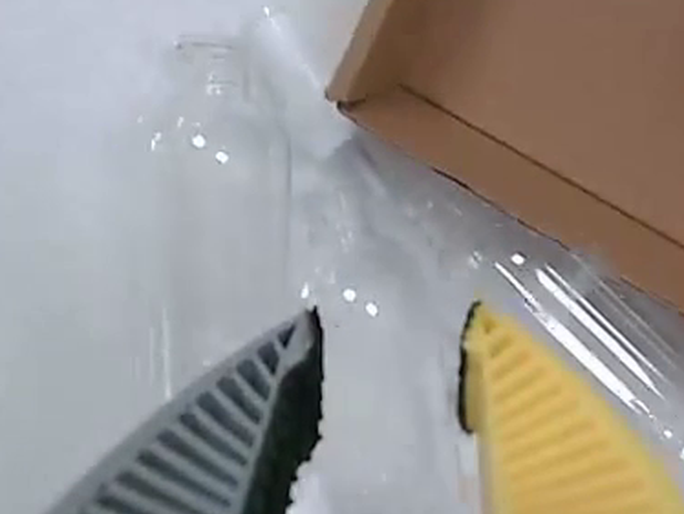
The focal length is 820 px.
**Question:** Depth estimate for the box @ (679,48), please.
**Answer:** 0.207 m, roughly.

**Question:** Does the gap between the lens and pixel (609,6) exceed 0.12 m? (yes/no)
**Answer:** yes

**Question:** If you measured straight from pixel (582,147) to the box @ (679,48) with a ruler, what would you get?
**Answer:** Best guess: 0.035 m.

